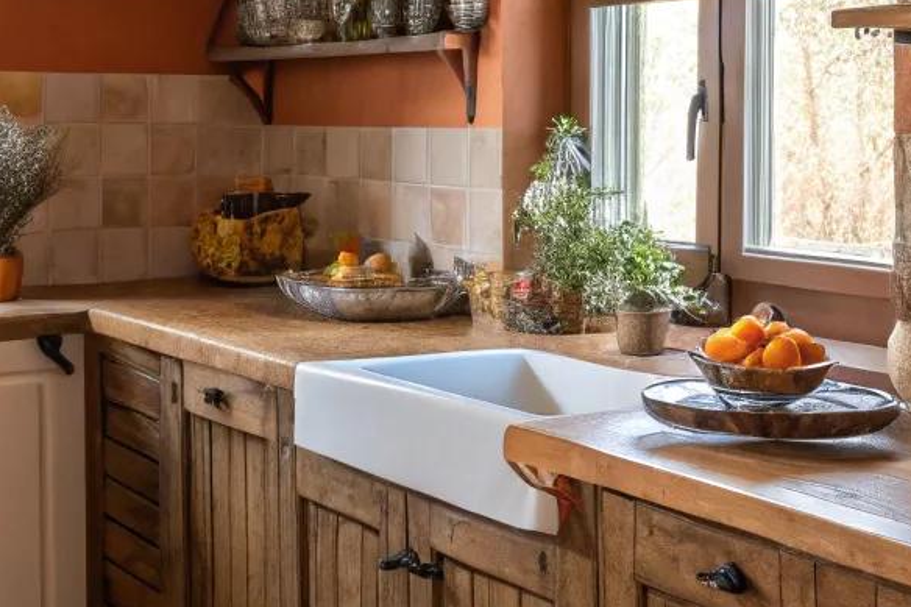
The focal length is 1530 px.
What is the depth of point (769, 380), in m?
2.008
